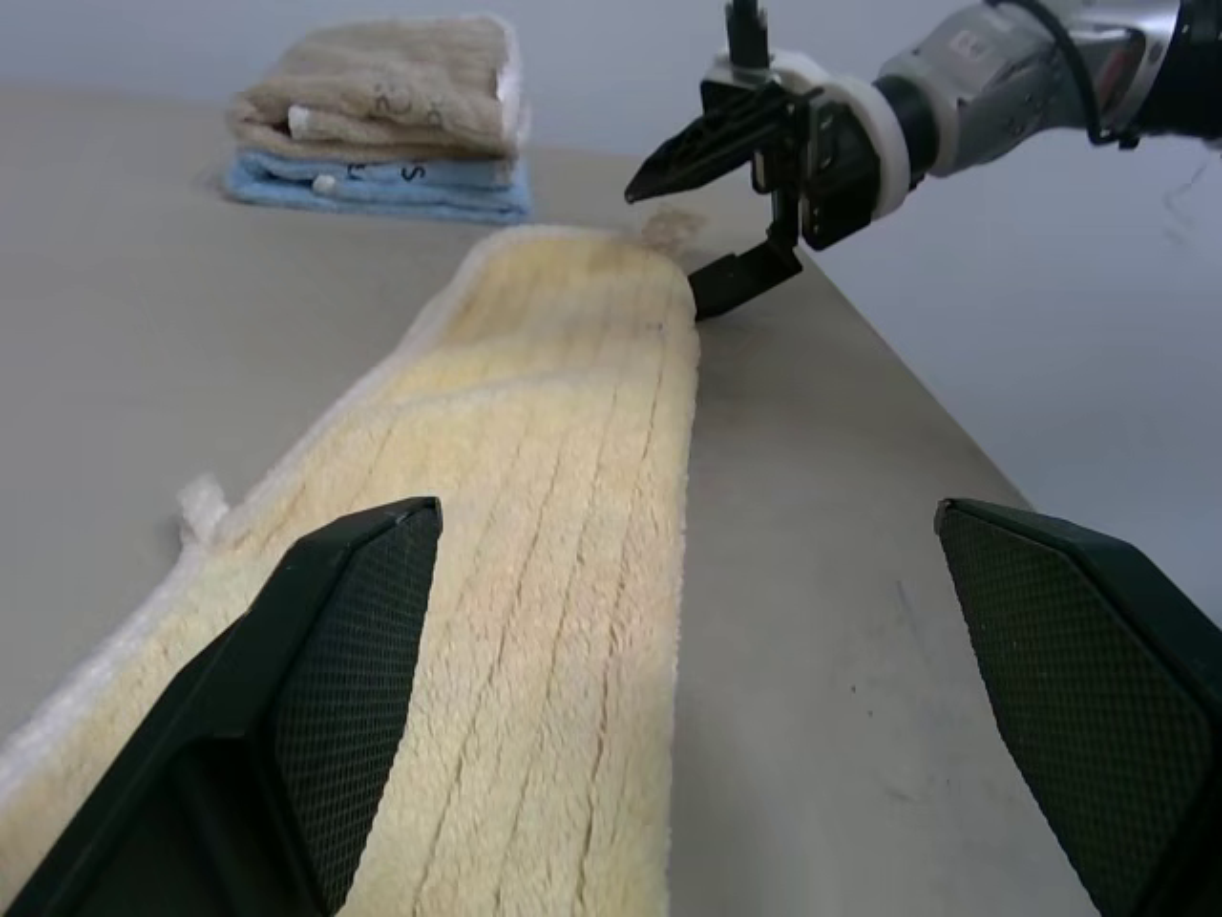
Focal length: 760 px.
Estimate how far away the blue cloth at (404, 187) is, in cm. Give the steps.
Actual size: about 15.8 cm
Opposite edges: (224, 181), (529, 192)
Size in the image = sqrt((529 - 224)^2 + (192 - 181)^2) = 305 px
Distance = focal length * actual size / size in the image = 760 * 15.8 / 305 = 39.4 cm
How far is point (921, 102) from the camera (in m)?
0.308
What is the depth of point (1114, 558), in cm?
7.4
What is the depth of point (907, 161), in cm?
31.3
